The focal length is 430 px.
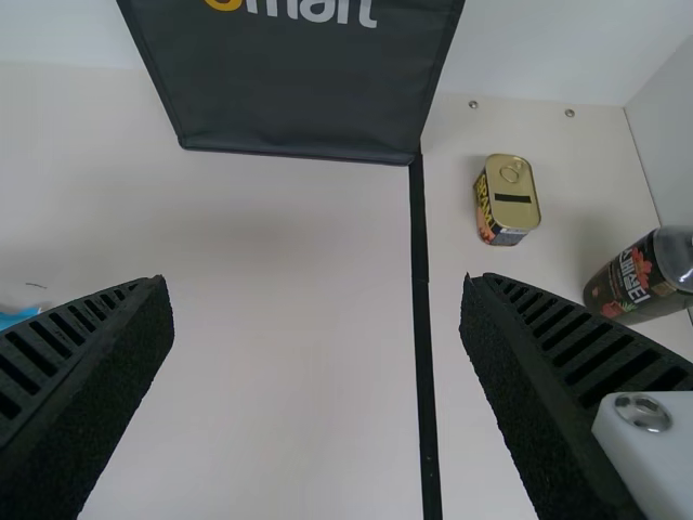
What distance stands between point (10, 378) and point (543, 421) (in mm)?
91

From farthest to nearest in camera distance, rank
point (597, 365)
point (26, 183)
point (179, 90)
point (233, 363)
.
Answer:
point (26, 183)
point (179, 90)
point (233, 363)
point (597, 365)

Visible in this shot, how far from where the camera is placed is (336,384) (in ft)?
1.381

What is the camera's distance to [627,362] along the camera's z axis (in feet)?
0.242

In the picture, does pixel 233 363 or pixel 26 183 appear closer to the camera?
pixel 233 363

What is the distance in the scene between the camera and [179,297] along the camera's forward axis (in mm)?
447

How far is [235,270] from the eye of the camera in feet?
1.525

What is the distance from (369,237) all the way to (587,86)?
0.388 metres

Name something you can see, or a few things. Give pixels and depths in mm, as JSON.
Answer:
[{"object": "tin", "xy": [506, 200], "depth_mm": 473}, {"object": "dark bottle", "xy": [641, 276], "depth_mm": 391}]

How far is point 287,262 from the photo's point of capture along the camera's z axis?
1.552 feet

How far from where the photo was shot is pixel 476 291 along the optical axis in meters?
0.103

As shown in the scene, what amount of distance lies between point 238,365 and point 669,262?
16.02 inches

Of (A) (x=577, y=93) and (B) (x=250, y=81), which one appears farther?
(A) (x=577, y=93)

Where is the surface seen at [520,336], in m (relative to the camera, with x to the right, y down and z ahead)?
(0.035, 0.015, 0.085)

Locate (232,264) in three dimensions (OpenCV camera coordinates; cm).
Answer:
(-12.6, 0.6, 46.7)

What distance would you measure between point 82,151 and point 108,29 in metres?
0.159

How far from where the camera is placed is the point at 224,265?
1.529 feet

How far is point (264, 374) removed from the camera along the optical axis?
0.420 meters
